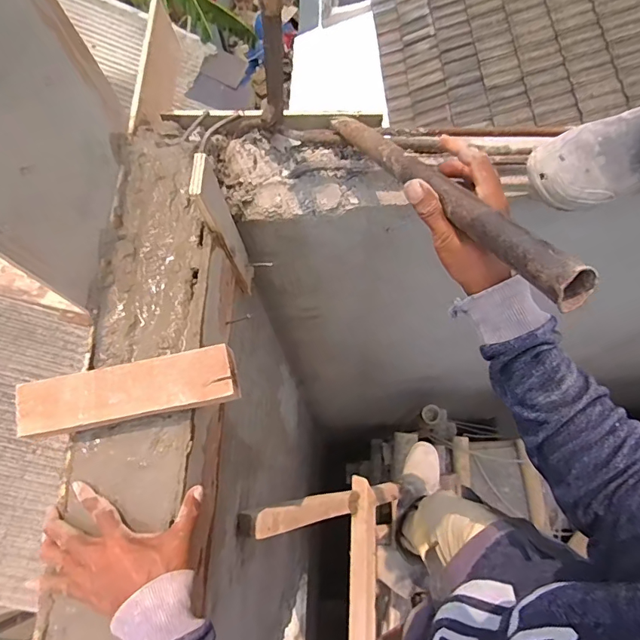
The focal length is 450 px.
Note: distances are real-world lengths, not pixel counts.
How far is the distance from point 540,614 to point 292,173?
57.4 centimetres

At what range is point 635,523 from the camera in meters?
0.323

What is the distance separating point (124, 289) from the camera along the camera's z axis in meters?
0.553

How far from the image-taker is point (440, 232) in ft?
1.313

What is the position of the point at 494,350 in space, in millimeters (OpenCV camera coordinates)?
(158, 28, 403)

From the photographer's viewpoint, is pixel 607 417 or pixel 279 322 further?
pixel 279 322

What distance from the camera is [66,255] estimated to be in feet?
1.667

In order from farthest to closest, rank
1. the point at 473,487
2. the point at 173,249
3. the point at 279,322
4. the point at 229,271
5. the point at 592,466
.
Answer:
the point at 473,487, the point at 279,322, the point at 229,271, the point at 173,249, the point at 592,466

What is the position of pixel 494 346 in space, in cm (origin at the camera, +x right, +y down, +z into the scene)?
(15.6, 2.4, 40.0)

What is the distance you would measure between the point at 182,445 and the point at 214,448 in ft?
0.298

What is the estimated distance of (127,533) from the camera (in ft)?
1.439

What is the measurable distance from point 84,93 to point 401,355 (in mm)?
1310

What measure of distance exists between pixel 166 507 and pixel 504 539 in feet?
1.365

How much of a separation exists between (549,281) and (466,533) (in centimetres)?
51.6

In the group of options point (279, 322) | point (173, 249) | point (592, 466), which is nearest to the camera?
point (592, 466)

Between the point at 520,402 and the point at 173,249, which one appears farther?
the point at 173,249

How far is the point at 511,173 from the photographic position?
650 mm

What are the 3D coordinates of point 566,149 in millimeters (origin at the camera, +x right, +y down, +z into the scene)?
(302, -209, 547)

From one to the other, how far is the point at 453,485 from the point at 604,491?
4.319 ft

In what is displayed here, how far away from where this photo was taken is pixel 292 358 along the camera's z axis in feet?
4.816

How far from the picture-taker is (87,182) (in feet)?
1.795

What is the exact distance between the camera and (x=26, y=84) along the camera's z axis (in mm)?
439

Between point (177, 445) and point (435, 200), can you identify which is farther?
point (177, 445)
